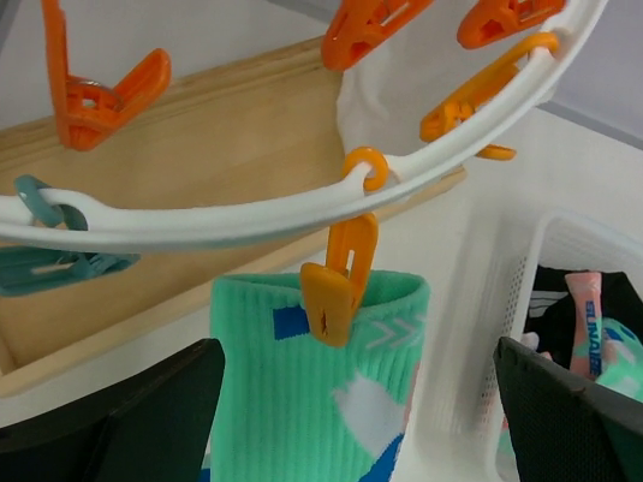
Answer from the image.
<question>Fingertips to the sock at x=316, y=469: how far in centimeters? Round it.</question>
<answer>7</answer>
